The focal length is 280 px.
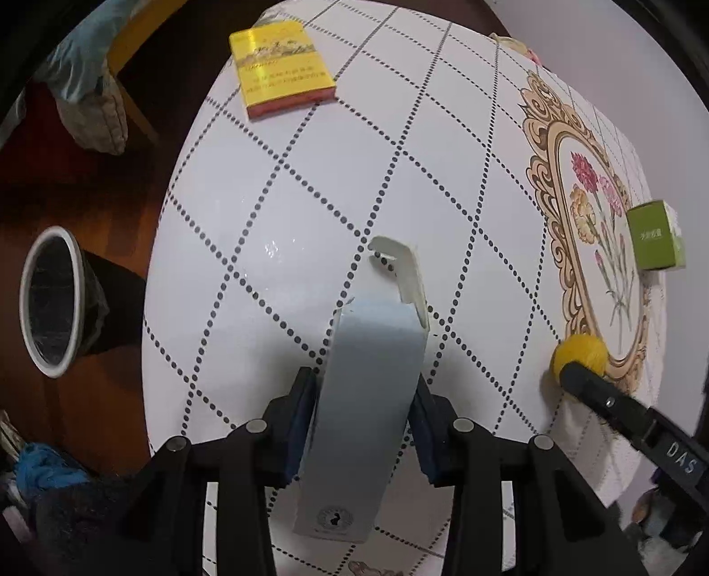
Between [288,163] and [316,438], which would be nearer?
[316,438]

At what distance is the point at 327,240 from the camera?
0.372 ft

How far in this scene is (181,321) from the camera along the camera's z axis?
0.333 feet

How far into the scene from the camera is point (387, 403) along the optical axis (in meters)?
0.09

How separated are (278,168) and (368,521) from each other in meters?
0.16

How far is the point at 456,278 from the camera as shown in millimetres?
119

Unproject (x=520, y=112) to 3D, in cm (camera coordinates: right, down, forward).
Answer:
(12.0, -13.1, 14.3)

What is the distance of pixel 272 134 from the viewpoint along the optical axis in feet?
0.38

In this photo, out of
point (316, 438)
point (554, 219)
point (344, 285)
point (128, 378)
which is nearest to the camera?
point (316, 438)

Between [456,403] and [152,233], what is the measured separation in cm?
67.0

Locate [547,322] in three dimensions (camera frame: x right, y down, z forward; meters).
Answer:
(0.106, 0.018, 0.124)

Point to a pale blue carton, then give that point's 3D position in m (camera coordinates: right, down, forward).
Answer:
(364, 401), at (0.003, 0.037, 0.084)

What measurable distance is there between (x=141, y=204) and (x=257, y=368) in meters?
0.67

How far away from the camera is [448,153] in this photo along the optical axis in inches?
5.01

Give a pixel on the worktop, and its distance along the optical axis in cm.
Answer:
(266, 198), 11.2 cm

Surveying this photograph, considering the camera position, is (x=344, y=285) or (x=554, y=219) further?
(x=554, y=219)

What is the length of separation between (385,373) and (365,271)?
0.04 m

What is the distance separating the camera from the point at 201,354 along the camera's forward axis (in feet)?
0.33

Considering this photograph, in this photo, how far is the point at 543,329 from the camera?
4.85 inches
